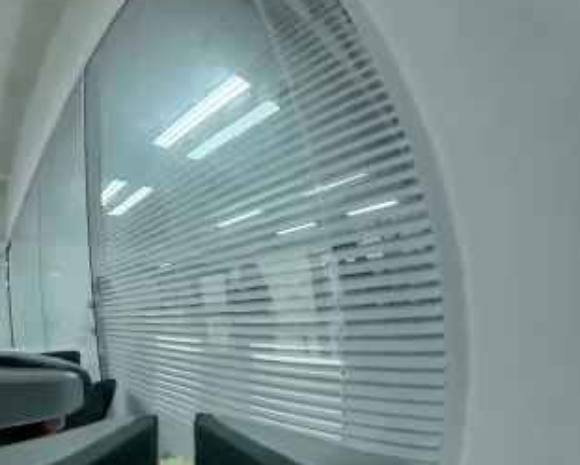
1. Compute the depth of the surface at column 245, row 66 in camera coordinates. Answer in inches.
24.1
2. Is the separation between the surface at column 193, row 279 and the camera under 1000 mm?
Yes.
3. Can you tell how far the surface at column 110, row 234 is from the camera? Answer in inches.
34.3
